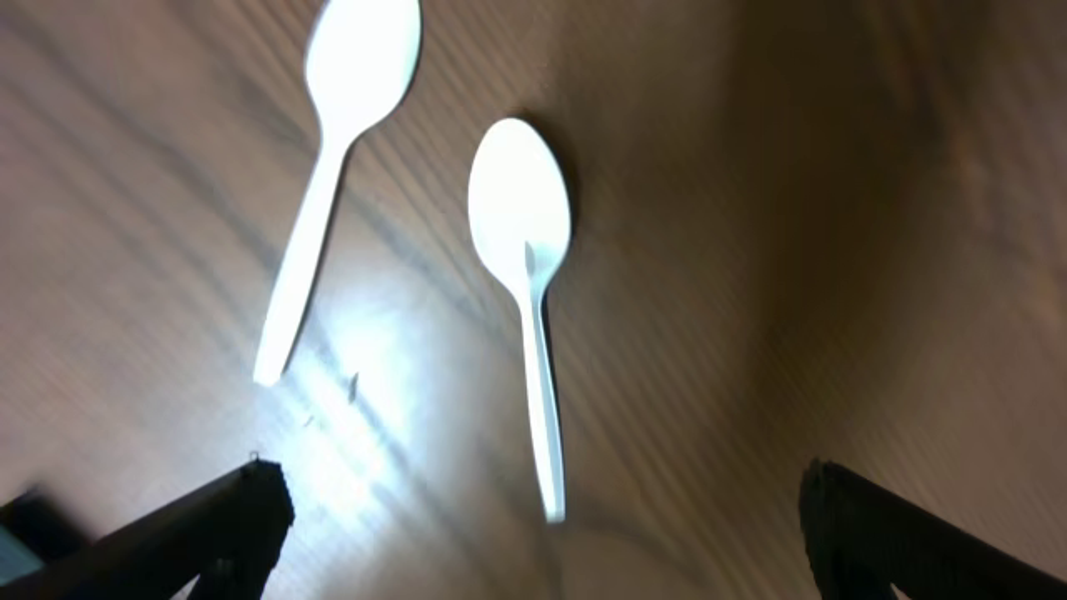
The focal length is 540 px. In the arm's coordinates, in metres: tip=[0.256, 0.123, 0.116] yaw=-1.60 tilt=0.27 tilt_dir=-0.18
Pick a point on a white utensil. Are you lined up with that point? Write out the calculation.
White utensil: pixel (369, 30)
Spot straight below the gripper: (522, 326)
Offset right in the image: about -0.056 m
Offset up in the image: about 0.112 m
Image right, in the arm's axes = (cos(yaw), sin(yaw)) = (cos(-1.60), sin(-1.60)) = (-0.029, -1.000)
Image up, in the arm's axes = (-sin(yaw), cos(yaw)) = (1.000, -0.029)
Move = offset right * image right + offset up * image up = -0.056 * (-0.029, -1.000) + 0.112 * (1.000, -0.029) = (0.114, 0.053) m
New position = tip + move = (0.256, 0.123) + (0.114, 0.053) = (0.370, 0.176) m
Length of the move = sqrt(0.114^2 + 0.053^2) = 0.126 m
Lined up (within 0.02 m)? 0.126 >= 0.02, so no
